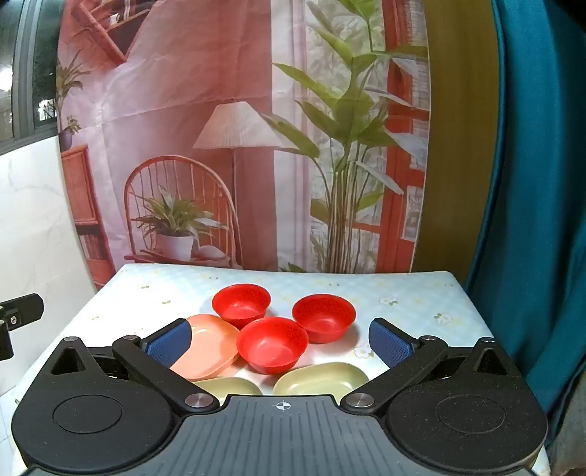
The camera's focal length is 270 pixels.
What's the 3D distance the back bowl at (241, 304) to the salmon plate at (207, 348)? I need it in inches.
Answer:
~5.2 in.
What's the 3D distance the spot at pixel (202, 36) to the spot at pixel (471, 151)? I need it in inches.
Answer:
~31.0 in.
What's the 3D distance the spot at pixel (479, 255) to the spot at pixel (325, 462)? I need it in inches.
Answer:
~35.4 in.
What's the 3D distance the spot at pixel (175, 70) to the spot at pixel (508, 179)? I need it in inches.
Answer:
~35.2 in.
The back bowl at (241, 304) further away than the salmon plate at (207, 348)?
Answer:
Yep.
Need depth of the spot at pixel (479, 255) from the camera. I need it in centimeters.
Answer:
~69.6 cm.
